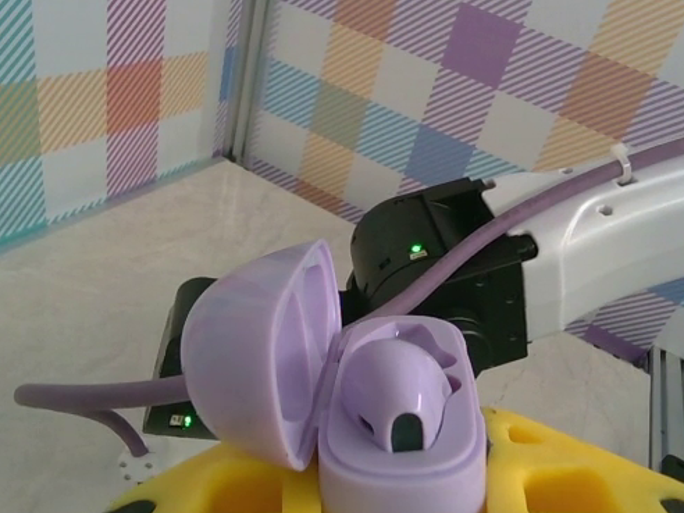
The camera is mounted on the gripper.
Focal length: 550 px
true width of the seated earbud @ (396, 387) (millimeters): 13
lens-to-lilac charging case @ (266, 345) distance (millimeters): 59
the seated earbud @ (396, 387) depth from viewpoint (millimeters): 61
